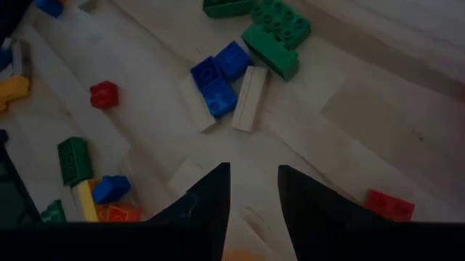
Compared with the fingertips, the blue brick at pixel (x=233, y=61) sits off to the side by 12 mm to the left.
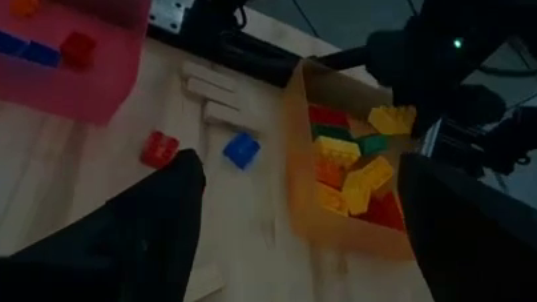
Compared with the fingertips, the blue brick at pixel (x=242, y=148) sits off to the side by 40 mm to the left.
